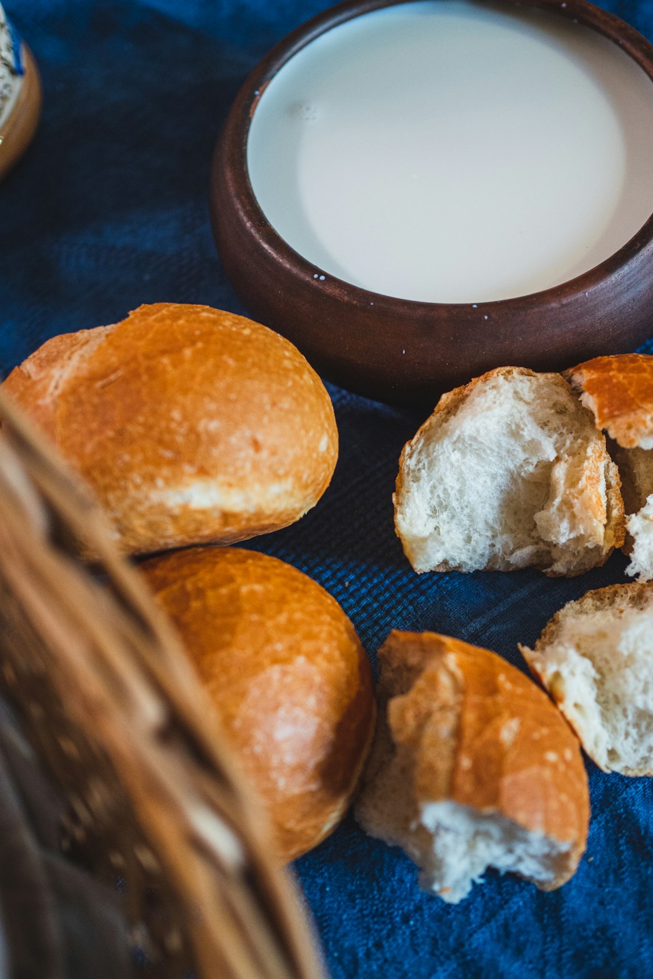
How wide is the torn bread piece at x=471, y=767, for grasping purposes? 2.2 inches
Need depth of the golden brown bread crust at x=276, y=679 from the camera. 13.1 inches
